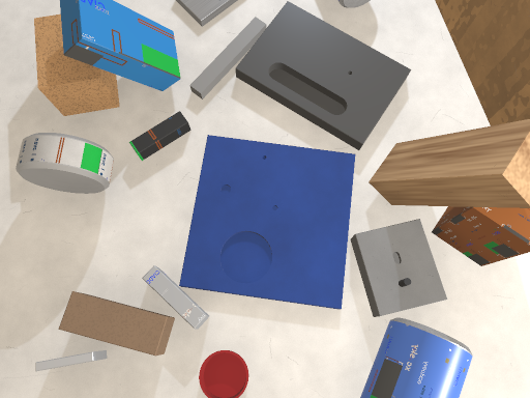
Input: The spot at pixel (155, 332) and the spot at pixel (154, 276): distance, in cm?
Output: 5 centimeters.
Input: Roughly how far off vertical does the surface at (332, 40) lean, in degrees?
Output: 90°.
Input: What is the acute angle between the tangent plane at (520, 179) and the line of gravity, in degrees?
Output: 64°.
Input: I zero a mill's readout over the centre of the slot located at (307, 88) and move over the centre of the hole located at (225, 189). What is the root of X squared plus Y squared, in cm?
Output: 14 centimeters.
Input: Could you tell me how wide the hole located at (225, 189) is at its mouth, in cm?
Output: 1 centimeter.
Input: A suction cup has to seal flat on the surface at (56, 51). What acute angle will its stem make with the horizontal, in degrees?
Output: 90°.
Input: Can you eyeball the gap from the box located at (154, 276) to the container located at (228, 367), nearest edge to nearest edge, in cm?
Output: 3 centimeters.
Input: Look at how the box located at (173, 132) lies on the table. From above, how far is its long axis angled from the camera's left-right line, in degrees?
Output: 35°.
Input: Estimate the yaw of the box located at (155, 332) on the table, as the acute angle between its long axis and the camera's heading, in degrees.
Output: 76°.
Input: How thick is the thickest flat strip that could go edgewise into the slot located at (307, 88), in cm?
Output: 2 centimeters.
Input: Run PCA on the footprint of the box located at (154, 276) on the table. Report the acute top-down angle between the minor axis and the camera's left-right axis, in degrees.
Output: 49°.
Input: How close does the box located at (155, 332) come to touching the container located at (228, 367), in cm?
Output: 4 centimeters.
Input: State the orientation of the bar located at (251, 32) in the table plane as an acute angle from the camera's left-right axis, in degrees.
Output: 51°.
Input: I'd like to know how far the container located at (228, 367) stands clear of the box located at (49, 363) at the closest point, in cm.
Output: 9 centimeters.
